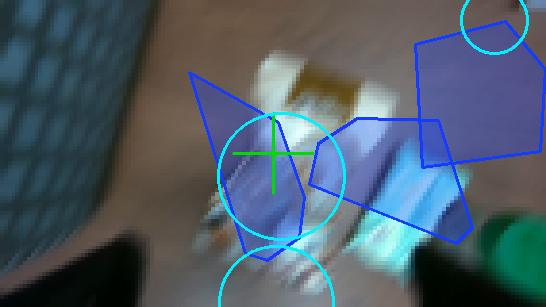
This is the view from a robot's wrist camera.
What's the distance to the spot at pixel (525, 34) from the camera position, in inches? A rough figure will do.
13
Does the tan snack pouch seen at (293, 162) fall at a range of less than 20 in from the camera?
yes
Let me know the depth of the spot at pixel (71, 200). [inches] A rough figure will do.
9
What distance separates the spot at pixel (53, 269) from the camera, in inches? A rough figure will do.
12
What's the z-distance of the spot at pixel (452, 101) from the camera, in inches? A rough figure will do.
12
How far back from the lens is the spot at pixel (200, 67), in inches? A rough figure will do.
13
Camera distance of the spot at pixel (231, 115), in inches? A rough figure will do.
13
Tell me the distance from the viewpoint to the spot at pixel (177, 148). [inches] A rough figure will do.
13
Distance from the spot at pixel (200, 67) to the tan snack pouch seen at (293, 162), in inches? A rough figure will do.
6
